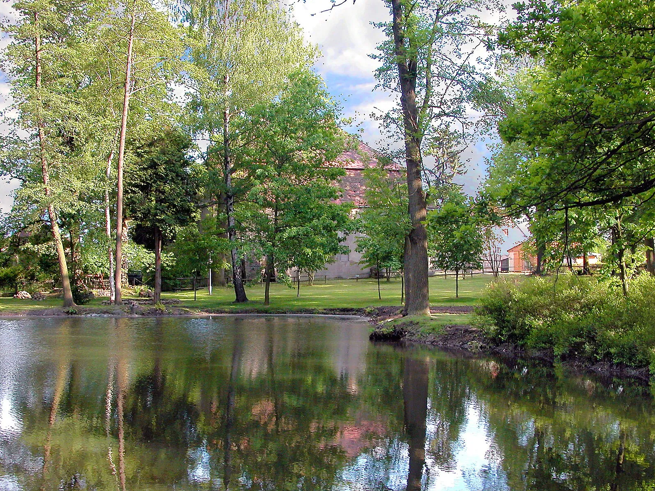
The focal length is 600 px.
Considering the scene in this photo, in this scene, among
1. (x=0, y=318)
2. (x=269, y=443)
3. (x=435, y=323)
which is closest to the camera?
(x=269, y=443)

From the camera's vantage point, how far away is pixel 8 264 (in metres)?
42.1

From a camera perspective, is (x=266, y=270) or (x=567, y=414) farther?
(x=266, y=270)

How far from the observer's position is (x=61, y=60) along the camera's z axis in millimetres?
33136

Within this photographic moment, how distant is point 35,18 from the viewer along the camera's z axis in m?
30.9

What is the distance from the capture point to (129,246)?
3338 centimetres

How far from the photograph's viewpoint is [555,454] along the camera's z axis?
6486mm

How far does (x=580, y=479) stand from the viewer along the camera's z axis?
5.70 meters

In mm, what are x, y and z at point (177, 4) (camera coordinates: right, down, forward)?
(-9332, -14935, 37463)

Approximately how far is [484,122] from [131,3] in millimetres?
22173

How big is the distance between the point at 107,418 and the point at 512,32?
30.2 feet

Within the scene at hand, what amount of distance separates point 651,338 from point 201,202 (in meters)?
32.4

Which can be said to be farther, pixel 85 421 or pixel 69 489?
pixel 85 421

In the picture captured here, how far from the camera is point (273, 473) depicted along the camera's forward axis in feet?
18.6

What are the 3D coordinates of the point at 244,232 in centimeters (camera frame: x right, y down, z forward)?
(-472, -71, 3384)

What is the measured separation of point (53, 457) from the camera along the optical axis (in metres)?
6.02

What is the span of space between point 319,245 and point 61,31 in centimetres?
1977

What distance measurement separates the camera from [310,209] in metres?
32.0

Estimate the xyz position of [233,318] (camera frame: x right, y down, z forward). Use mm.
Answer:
(-4281, 3325, 26896)

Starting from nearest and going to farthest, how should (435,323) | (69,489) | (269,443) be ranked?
(69,489), (269,443), (435,323)

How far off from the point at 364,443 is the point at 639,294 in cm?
830

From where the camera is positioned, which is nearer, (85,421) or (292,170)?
(85,421)

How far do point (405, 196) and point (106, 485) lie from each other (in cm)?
1919
